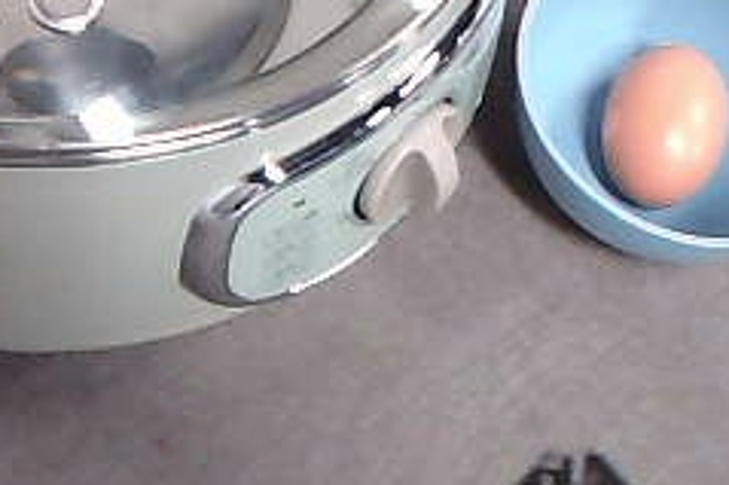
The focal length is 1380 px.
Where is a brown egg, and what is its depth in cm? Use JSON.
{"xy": [669, 126], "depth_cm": 45.7}
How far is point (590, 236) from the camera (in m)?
0.475
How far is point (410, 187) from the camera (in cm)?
37.7
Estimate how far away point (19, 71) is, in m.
0.423
